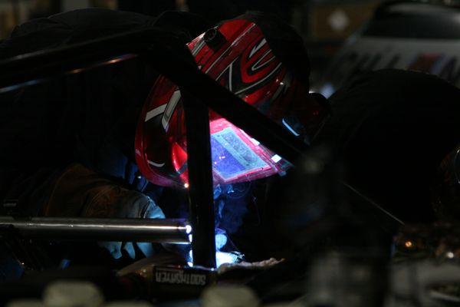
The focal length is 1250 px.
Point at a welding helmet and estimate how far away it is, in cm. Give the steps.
Position in the image: (248, 77)
Endpoints: (146, 177), (302, 42)
Size in the image = √((302 - 146)² + (177 - 42)²) = 206 px
True size ≈ 33.5 cm
Depth = focal length × true size / size in the image = 1250 × 33.5 / 206 = 203.3 cm
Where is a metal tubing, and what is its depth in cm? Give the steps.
Position in the image: (199, 182)
Endpoints: (193, 97), (205, 266)
Size in the image = √((205 - 193)² + (266 - 97)²) = 169 px
True size ≈ 24.0 cm
Depth = focal length × true size / size in the image = 1250 × 24.0 / 169 = 177.5 cm
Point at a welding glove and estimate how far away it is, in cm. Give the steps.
Position in the image: (100, 204)
Endpoints: (56, 183), (162, 218)
Size in the image = √((162 - 56)² + (218 - 183)²) = 112 px
True size ≈ 17.6 cm
Depth = focal length × true size / size in the image = 1250 × 17.6 / 112 = 196.4 cm
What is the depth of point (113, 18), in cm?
219.9
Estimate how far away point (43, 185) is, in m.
2.019
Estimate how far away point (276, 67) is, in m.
2.006
